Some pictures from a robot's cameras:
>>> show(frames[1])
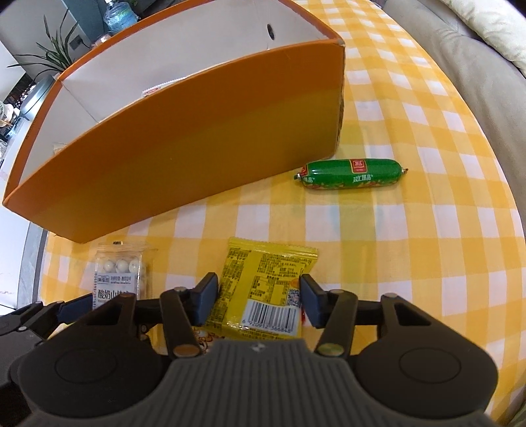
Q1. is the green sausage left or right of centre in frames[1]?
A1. right

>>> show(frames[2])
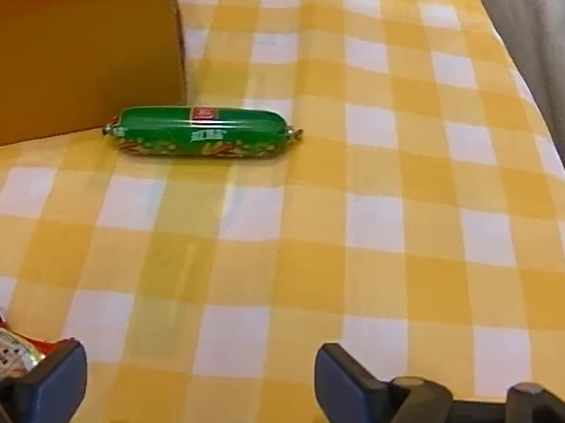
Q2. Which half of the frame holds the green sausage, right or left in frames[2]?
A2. left

